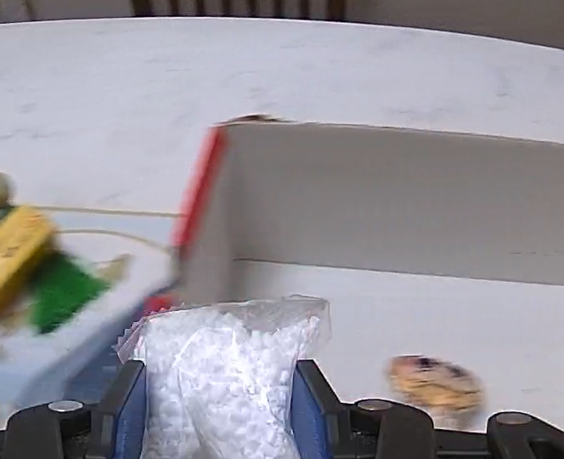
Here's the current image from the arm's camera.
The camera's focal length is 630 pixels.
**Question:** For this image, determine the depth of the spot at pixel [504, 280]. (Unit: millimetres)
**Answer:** Roughly 389mm from the viewpoint.

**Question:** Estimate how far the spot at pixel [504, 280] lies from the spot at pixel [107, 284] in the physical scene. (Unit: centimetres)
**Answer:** Around 25.6cm, point to point.

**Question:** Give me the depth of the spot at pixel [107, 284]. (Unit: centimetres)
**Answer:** I'd say 40.3cm.

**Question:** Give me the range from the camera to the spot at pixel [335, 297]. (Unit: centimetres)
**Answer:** Close to 38.7cm.

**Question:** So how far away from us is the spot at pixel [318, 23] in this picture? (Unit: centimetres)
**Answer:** The depth is 63.2cm.

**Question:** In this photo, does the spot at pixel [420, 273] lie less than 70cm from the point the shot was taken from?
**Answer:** Yes.

